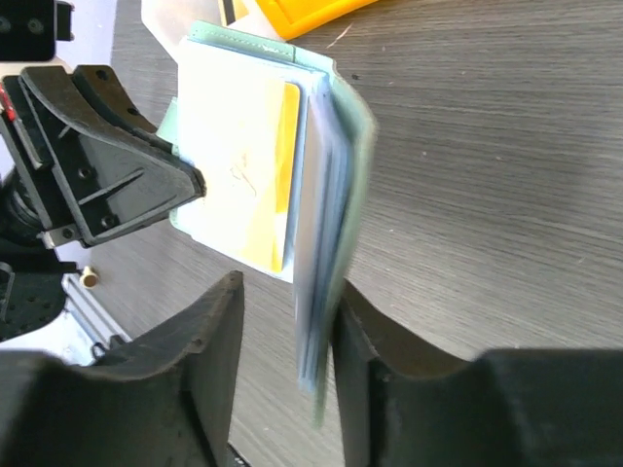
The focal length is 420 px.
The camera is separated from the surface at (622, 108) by 19.5 cm.
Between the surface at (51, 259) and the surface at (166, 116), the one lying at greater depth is the surface at (51, 259).
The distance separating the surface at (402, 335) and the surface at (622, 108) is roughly 17.9 cm.
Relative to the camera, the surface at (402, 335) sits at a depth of 9.0 cm.
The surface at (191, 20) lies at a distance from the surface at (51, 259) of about 23.5 cm.
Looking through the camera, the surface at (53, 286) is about 31.3 cm away.
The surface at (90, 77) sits 23.8 cm from the camera.
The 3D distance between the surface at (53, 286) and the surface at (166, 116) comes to 19.5 cm.
